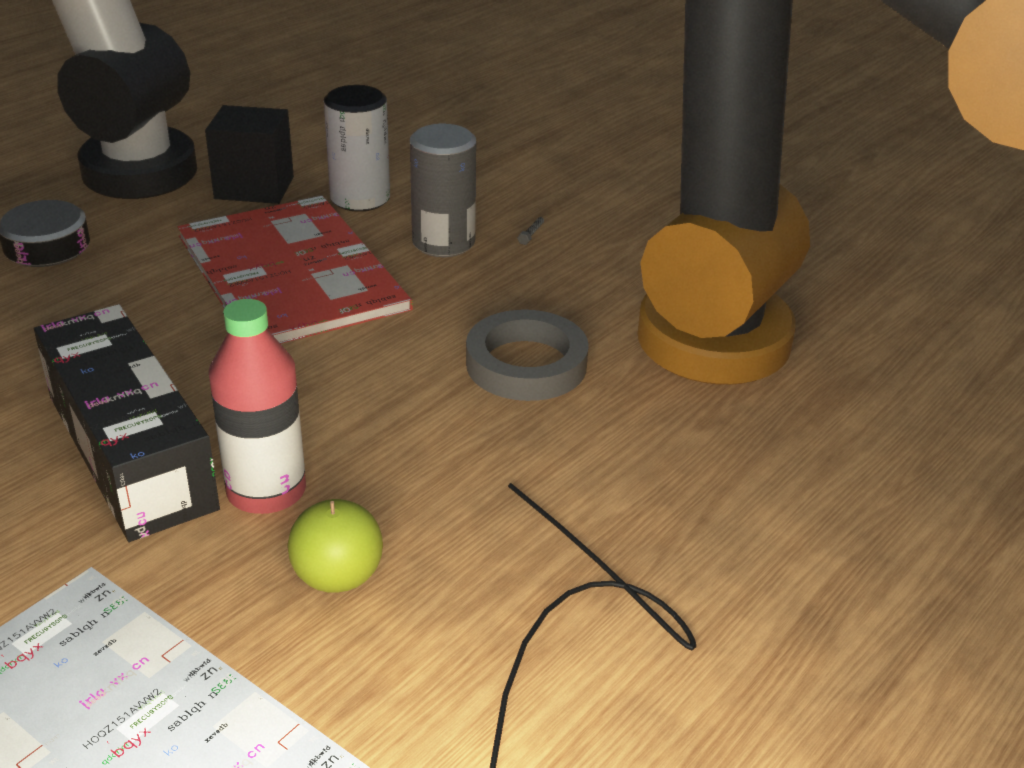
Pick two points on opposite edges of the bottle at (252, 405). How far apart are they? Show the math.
Real span ~ 6.0 cm
Edge pixels: (214, 410), (298, 401)
Span in pixels = sqrt((298 - 214)**2 + (410 - 401)**2) = 84 px
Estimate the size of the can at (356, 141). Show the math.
Real span ~ 13.4 cm
Edge pixels: (354, 85), (360, 211)
Span in pixels = sqrt((360 - 354)**2 + (211 - 85)**2) = 126 px
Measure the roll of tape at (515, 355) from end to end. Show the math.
Real span ~ 10.7 cm
Edge pixels: (466, 355), (587, 355)
Span in pixels = 587 - 466 = 121 px
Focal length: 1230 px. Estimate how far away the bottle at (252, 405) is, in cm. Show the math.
Distance = focal length * real span / span in pixels = 1230 * 6.0 / 84 = 87.9 cm
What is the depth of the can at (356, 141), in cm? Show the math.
Distance = focal length * real span / span in pixels = 1230 * 13.4 / 126 = 130.8 cm
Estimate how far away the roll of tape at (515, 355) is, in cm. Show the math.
Distance = focal length * real span / span in pixels = 1230 * 10.7 / 121 = 108.8 cm
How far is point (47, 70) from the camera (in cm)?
163.8
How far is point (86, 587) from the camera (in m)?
0.880
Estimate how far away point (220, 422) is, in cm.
90.8
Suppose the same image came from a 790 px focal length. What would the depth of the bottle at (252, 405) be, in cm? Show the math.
Distance = focal length * real span / span in pixels = 790 * 6.0 / 84 = 56.4 cm
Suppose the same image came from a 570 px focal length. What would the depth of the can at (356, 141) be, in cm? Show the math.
Distance = focal length * real span / span in pixels = 570 * 13.4 / 126 = 60.6 cm
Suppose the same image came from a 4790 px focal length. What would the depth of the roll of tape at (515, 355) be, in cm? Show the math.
Distance = focal length * real span / span in pixels = 4790 * 10.7 / 121 = 423.6 cm
